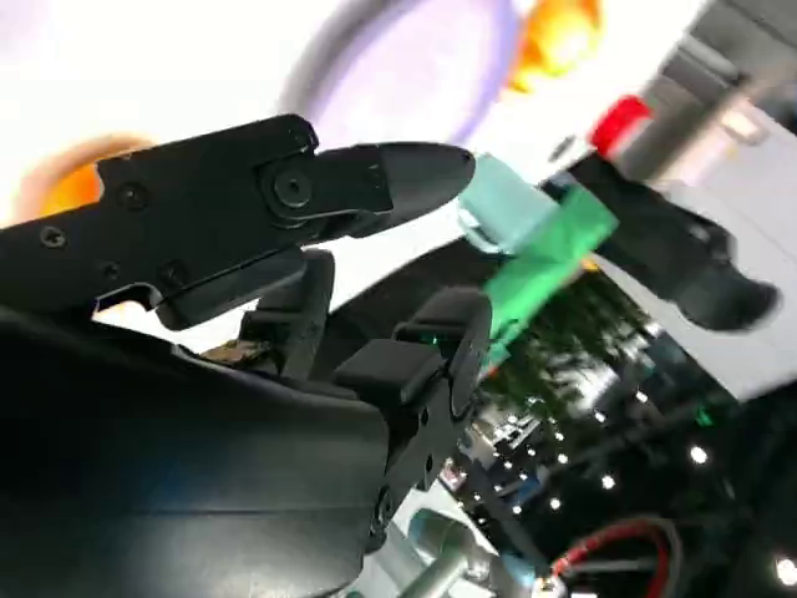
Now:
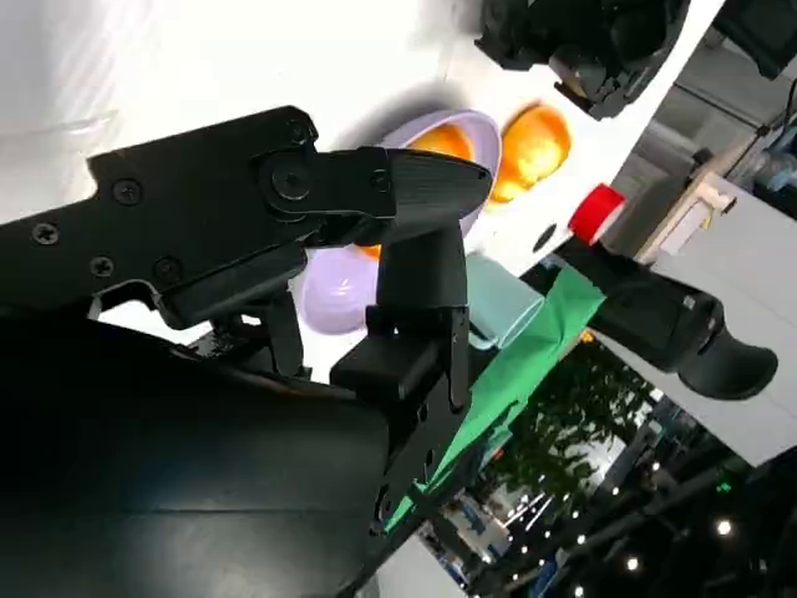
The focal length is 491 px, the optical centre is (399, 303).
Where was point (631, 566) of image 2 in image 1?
[607, 485]
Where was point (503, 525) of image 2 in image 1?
[490, 442]
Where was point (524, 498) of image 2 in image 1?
[512, 419]
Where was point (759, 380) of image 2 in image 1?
[760, 316]
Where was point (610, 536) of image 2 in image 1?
[591, 458]
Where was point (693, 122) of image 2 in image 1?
[733, 40]
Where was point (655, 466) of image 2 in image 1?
[643, 398]
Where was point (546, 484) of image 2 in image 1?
[535, 406]
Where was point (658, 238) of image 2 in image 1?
[677, 166]
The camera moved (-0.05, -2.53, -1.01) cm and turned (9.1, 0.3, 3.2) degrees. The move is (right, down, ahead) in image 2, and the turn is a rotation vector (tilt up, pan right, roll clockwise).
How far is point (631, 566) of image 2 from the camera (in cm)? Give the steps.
In image 1: (607, 485)
Lens distortion: small
Without the rotation = (607, 485) rotated by (-9.1, -0.3, -3.2) degrees = (632, 566)
Parallax in x = 632 - 631 = 1 px, too small to triangulate
Estimated depth ≈ 430.8 cm
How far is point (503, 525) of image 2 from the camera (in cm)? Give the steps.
In image 1: (490, 442)
Lens distortion: small
Without the rotation = (490, 442) rotated by (-9.1, -0.3, -3.2) degrees = (503, 525)
Parallax in x = 503 - 503 = 0 px, too small to triangulate
Estimated depth ≈ 414.5 cm
